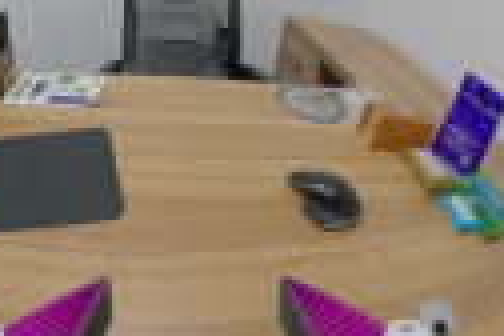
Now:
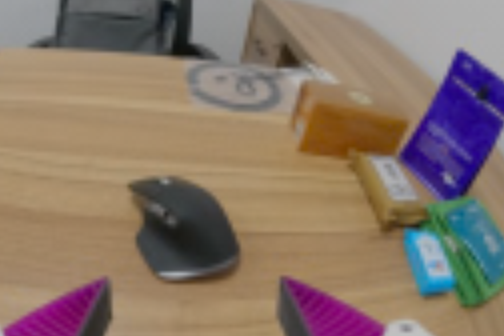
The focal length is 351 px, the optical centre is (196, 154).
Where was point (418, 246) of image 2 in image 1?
[451, 203]
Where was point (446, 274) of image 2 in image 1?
[470, 218]
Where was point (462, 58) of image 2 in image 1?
[469, 78]
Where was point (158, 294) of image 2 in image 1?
[325, 238]
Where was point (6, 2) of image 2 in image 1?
[44, 24]
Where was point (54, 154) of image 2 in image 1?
[218, 160]
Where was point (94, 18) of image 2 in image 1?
[162, 44]
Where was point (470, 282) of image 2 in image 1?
[485, 223]
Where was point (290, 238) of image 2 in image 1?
[380, 202]
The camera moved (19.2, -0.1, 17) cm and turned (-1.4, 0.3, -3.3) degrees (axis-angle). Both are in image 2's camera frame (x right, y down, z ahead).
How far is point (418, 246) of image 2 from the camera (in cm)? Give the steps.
In image 1: (451, 203)
Lens distortion: too large to triangulate
Depth ≈ 31.5 cm
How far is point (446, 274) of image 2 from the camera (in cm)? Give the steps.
In image 1: (470, 218)
Lens distortion: too large to triangulate
Depth ≈ 28.0 cm
